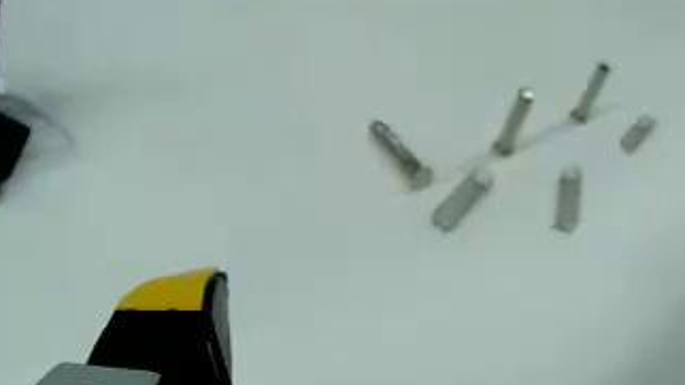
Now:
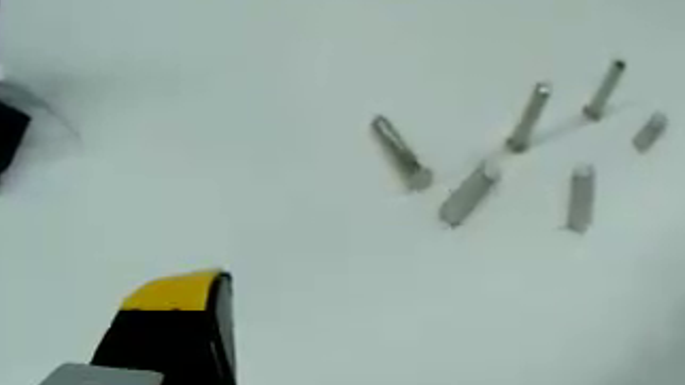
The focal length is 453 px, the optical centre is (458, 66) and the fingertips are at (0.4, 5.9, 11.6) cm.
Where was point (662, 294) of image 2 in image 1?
[660, 294]
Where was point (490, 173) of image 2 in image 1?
[481, 179]
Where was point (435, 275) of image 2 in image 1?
[429, 277]
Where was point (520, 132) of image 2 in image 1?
[506, 137]
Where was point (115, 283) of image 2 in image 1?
[113, 287]
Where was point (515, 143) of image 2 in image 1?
[502, 147]
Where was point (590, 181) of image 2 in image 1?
[577, 183]
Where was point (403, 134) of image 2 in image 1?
[401, 136]
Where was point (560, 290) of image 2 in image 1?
[552, 289]
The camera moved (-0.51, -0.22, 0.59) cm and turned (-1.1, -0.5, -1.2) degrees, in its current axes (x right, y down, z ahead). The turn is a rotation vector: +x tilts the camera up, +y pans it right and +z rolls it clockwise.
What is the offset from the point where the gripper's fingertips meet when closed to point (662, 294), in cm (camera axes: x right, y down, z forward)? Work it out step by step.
Same point in image 1: (660, 294)
Lens distortion: too large to triangulate
Depth by eye ≈ 24.9 cm
Right of the camera ≈ 13.5 cm
Down from the camera ≈ 15.1 cm
Offset = (right, down, depth) - fingertips = (13.5, 15.1, 24.9) - (0.4, 5.9, 11.6) = (13.1, 9.2, 13.3) cm
Would closing now pinch that exact spot? no
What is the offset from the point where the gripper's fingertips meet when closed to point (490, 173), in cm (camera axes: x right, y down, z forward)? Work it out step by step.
Same point in image 1: (481, 179)
Lens distortion: small
Corrected for the turn = (481, 179) rotated by (1.1, 0.5, 1.2) degrees = (483, 170)
Parallax in x = 483 - 490 = -7 px, too small to triangulate
Depth by eye ≈ 29.5 cm
Right of the camera = (x - centre x) × depth / focal length = (490 - 458) × 29.5 / 453 = 2.1 cm
Down from the camera = (y - centre y) × depth / focal length = (173 - 66) × 29.5 / 453 = 7.0 cm
Offset = (right, down, depth) - fingertips = (2.1, 7.0, 29.5) - (0.4, 5.9, 11.6) = (1.7, 1.1, 17.9) cm
Would closing now pinch that exact spot? no
